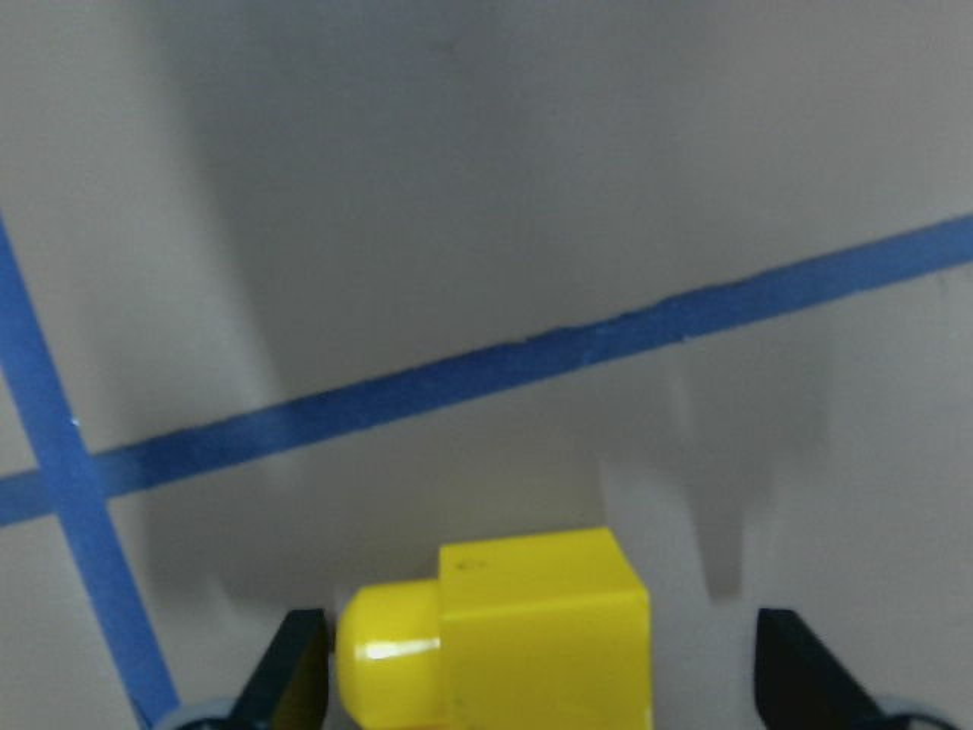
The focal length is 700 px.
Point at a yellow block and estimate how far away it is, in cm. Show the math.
Location: (528, 631)
Edge pixels: (339, 629), (648, 629)
Apparent size = 648 - 339 = 309 px
Actual size ≈ 6.1 cm
Depth = focal length · actual size / apparent size = 700 · 6.1 / 309 = 13.8 cm
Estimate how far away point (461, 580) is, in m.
0.139
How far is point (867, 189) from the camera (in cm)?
15.1
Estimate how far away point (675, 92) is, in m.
0.145
